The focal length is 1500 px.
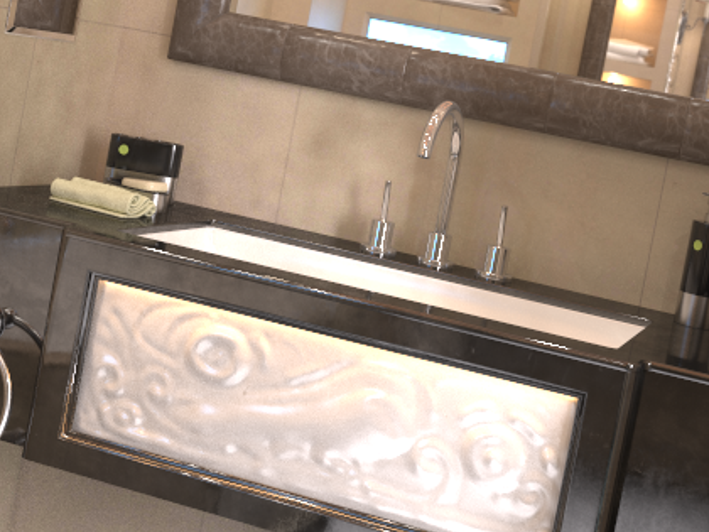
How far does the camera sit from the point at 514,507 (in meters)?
1.95

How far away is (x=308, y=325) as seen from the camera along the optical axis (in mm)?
2002

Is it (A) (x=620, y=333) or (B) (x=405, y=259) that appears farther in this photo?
(B) (x=405, y=259)

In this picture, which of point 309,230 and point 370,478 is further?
point 309,230

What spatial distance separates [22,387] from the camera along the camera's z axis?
2.21 meters

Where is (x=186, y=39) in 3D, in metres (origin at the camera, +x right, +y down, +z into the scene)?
(-0.29, -0.39, 2.58)

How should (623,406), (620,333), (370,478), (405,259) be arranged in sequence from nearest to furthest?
(623,406) < (370,478) < (620,333) < (405,259)

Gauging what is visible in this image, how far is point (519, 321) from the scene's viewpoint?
232cm

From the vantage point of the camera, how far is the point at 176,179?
256cm

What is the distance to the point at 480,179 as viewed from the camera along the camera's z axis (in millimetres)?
2464

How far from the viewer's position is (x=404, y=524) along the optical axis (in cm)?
199

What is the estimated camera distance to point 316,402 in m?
2.03

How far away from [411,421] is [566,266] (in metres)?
0.55

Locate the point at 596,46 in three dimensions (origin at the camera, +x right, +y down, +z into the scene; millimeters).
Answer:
(388, -351, 2365)

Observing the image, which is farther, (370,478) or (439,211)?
(439,211)

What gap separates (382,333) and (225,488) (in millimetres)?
309

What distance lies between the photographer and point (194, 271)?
2.05 metres

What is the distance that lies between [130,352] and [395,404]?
0.39 meters

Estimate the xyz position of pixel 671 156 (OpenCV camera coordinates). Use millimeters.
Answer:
(499, -172, 2332)

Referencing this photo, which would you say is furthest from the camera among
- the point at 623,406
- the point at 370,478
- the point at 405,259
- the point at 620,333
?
the point at 405,259

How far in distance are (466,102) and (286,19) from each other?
0.36m

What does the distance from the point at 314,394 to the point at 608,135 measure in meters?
0.67

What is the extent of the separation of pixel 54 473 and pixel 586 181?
3.46ft
